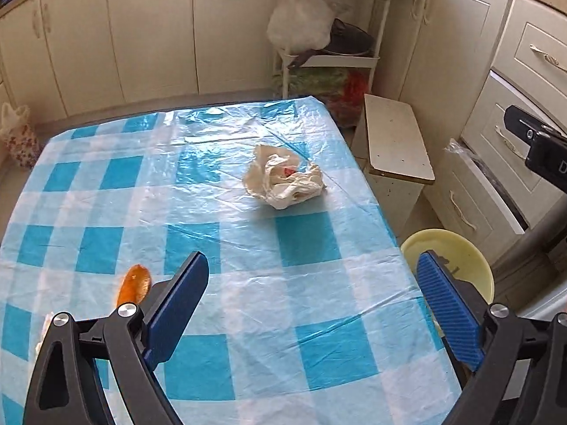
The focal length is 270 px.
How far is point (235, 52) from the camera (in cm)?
98.3
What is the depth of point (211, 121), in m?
0.365
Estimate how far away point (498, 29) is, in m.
0.455
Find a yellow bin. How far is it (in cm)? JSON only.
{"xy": [465, 259], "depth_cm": 49.2}
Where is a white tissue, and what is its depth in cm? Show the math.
Pixel: (272, 178)
Edges: (251, 162), (314, 196)
Apparent size = √((314 - 251)² + (196 - 162)²) = 72 px
Actual size ≈ 7.5 cm
Depth = focal length × actual size / apparent size = 270 × 7.5 / 72 = 28.1 cm
